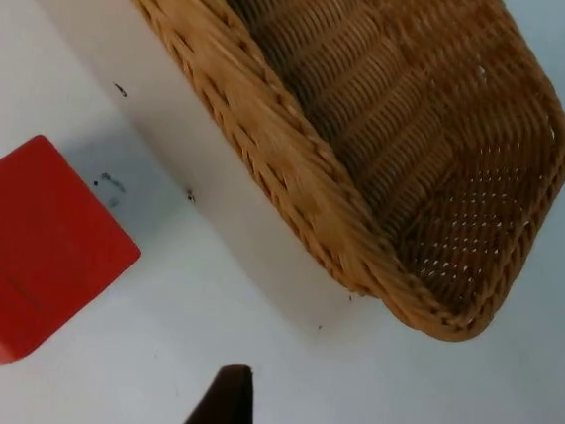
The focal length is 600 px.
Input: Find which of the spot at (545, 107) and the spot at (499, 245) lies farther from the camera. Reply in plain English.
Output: That's the spot at (545, 107).
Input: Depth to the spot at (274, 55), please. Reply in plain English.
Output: Maybe 327 millimeters.
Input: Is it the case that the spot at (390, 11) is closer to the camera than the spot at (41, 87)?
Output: no
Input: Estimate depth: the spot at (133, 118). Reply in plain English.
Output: I'd say 274 millimeters.
